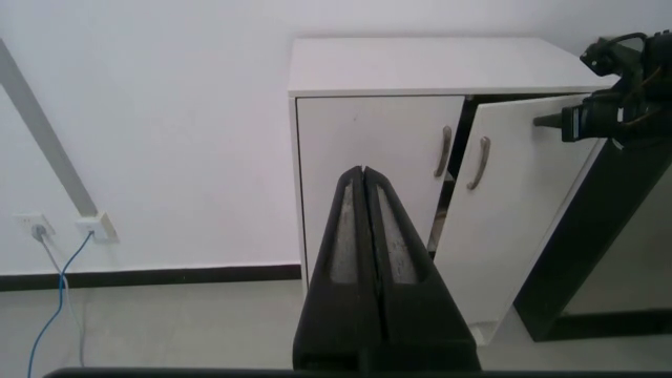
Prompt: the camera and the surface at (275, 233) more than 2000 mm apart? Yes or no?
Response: No

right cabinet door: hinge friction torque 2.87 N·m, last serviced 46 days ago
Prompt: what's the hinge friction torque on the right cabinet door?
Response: 2.87 N·m

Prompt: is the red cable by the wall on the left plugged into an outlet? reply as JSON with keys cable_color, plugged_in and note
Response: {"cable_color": "blue", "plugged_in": true, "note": "The cable is blue, not red; a white one is plugged in beside it."}

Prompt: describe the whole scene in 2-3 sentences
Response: A white cabinet with two doors and curved metal handles stands against a plain white wall with a dark baseboard, and its right door is partly open. A black gripper reaches in from the bottom, and another dark mechanical part is at the upper right, by the open door. On the left, cables run from wall outlets down toward the pale floor.

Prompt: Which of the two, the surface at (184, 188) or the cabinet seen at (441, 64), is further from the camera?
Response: The surface at (184, 188)

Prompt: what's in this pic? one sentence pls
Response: A black gripper points toward a white two-door cabinet standing against a white wall, with the right door slightly ajar.

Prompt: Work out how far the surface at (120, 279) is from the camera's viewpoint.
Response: Approximately 901 mm

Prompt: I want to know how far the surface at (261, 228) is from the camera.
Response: Approximately 835 mm

